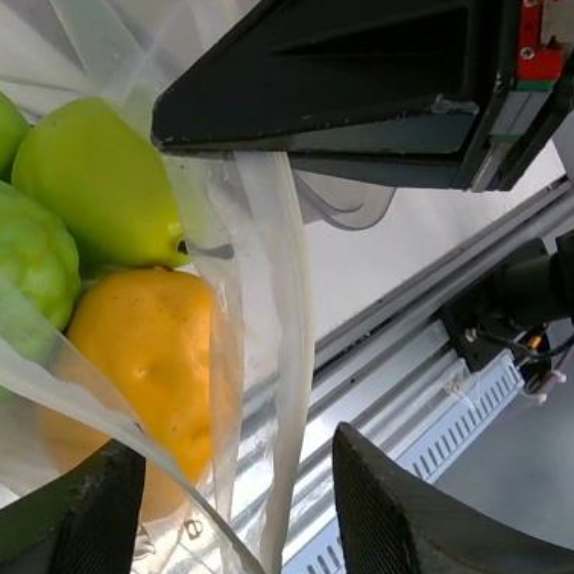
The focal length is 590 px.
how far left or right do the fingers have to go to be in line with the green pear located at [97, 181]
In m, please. 0.045 m left, roughly.
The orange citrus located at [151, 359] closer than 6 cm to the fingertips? yes
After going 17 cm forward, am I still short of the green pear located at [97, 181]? no
